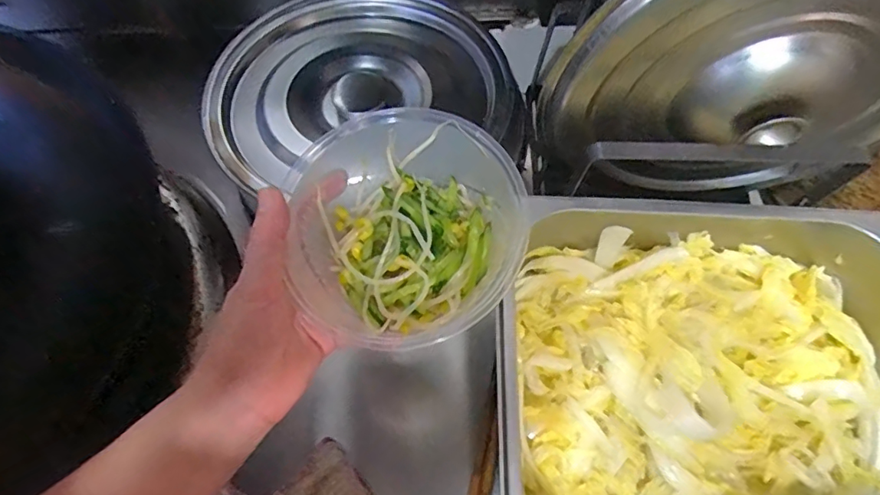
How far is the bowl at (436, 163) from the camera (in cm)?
33.4
